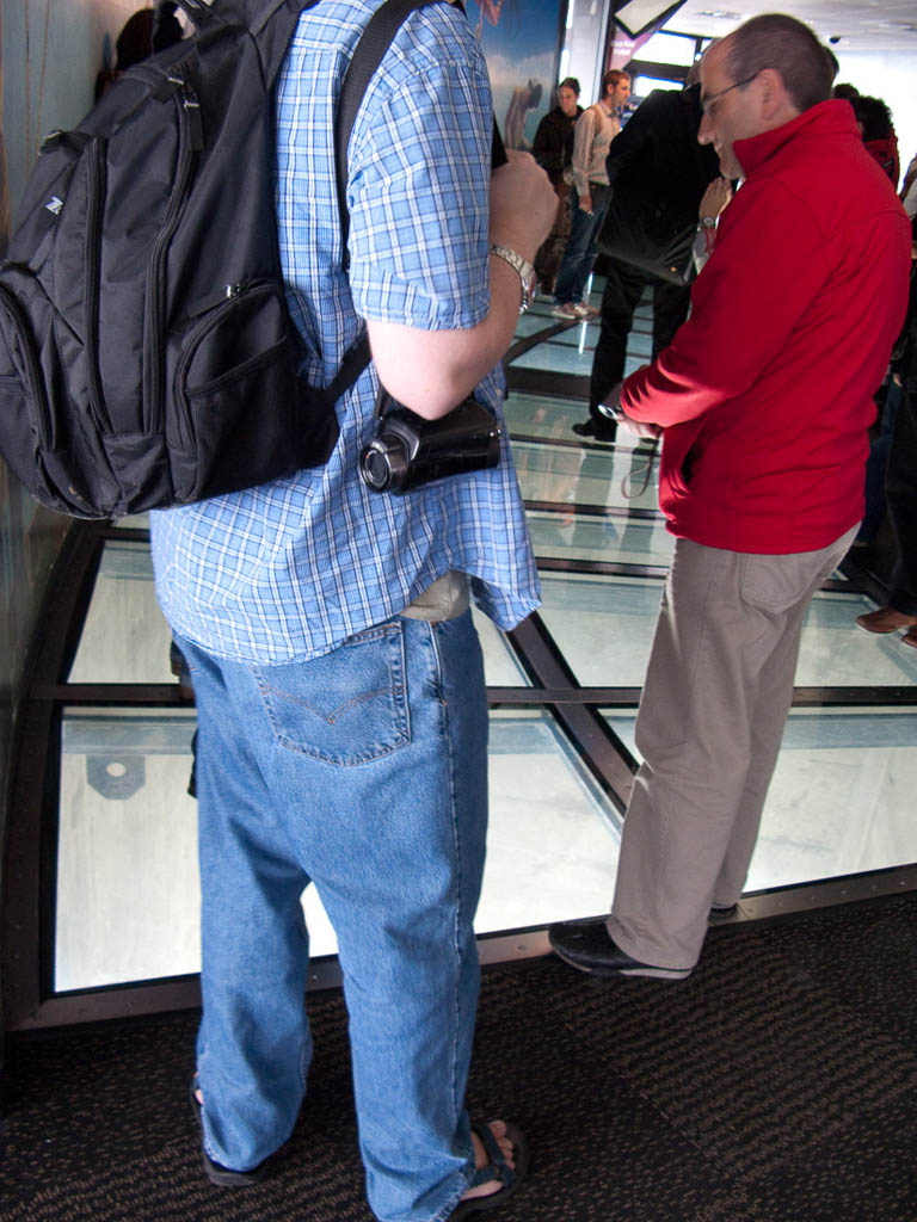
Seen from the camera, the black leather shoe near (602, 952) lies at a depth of 307 centimetres.
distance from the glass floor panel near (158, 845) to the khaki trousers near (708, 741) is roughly 116 centimetres
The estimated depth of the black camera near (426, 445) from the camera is 202 centimetres.
